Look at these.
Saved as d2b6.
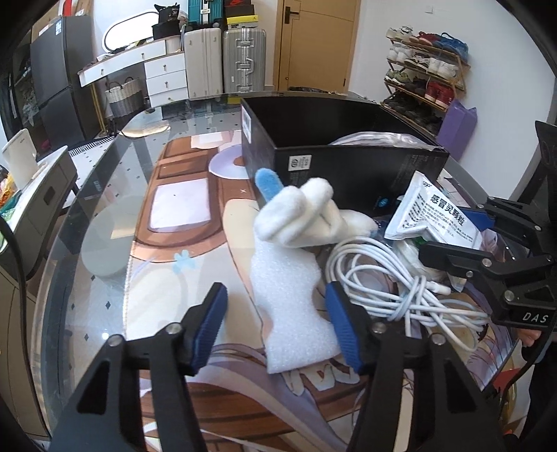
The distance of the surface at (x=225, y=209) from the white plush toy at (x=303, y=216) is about 9.5 cm.
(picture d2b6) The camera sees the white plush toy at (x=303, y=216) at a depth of 10.3 cm.
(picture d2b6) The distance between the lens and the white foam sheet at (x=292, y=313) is 10.2 cm.
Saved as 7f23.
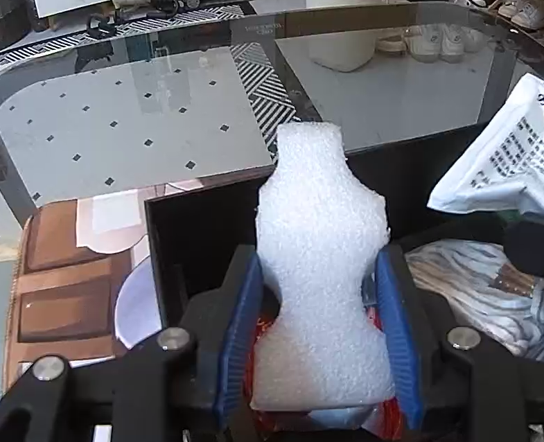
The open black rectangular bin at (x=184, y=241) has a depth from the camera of 17.7 cm.
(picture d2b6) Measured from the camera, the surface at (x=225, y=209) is 17.9 cm away.
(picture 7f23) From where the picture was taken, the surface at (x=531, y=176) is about 11.7 cm away.
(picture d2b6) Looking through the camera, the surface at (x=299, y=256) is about 12.2 cm away.
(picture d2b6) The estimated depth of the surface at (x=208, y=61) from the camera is 122.4 cm.
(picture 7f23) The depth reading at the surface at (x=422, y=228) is 22.5 cm.
